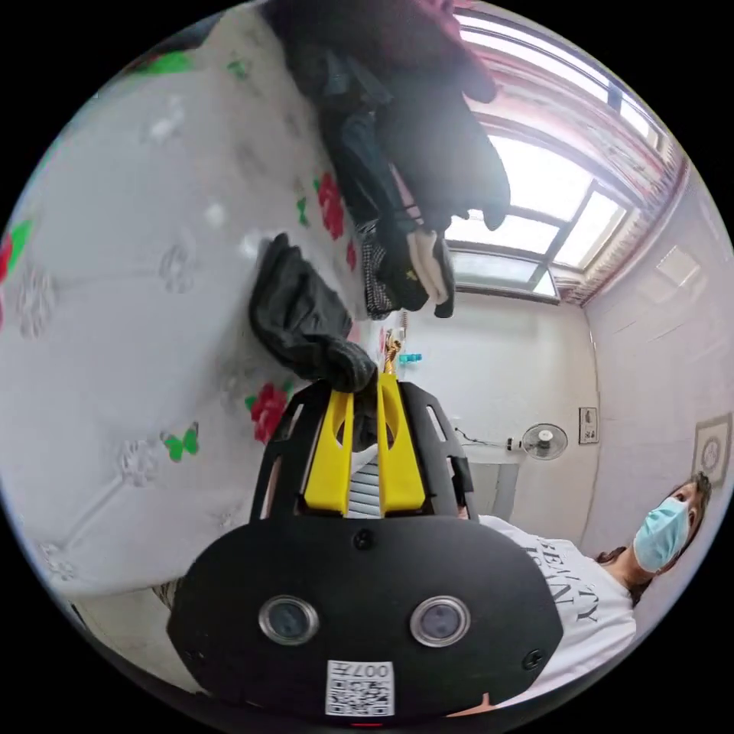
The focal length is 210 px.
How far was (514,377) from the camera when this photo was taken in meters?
1.876

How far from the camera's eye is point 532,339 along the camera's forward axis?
6.097ft

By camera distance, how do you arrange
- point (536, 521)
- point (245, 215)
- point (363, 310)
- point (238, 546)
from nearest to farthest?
point (238, 546) < point (245, 215) < point (363, 310) < point (536, 521)

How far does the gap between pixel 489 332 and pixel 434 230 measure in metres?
1.890

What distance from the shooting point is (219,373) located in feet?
0.530

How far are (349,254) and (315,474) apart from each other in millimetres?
515

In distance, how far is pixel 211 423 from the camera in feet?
0.499

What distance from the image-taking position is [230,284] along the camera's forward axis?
0.531ft

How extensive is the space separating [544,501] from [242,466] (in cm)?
261.9

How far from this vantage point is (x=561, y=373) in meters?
1.719

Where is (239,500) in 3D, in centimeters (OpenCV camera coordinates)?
(-13.4, 13.2, 17.4)

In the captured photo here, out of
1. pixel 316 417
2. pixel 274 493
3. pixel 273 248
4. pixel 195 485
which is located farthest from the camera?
pixel 273 248

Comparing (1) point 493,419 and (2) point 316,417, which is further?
(1) point 493,419

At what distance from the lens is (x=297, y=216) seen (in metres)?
0.244

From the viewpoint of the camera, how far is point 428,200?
36.2cm

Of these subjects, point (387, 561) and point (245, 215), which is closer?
point (387, 561)

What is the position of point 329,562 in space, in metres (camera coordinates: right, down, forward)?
(-0.010, 0.047, 0.040)

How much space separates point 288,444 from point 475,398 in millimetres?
2177

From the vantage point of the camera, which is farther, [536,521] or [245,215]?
[536,521]

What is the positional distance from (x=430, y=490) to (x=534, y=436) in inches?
88.29

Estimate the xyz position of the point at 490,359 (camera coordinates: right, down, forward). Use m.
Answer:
(1.225, -0.128, 1.971)

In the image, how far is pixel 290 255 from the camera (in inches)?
9.34

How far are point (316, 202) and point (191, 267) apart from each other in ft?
0.874
